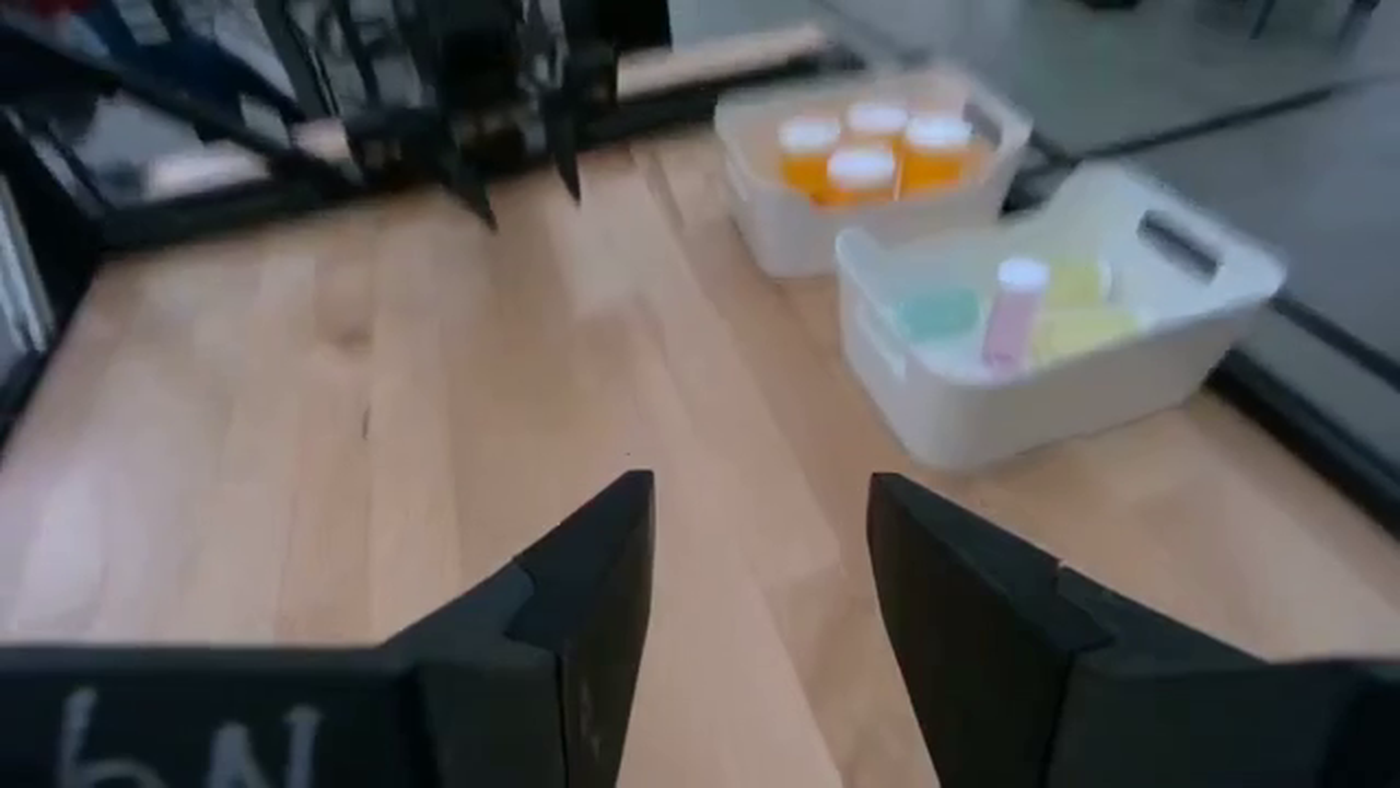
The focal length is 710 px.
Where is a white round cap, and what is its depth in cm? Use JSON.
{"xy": [871, 117], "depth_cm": 51.8}
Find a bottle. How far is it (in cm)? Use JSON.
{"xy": [1022, 274], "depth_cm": 38.8}
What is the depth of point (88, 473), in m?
0.44
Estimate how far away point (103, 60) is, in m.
0.56
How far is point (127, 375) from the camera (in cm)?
50.6
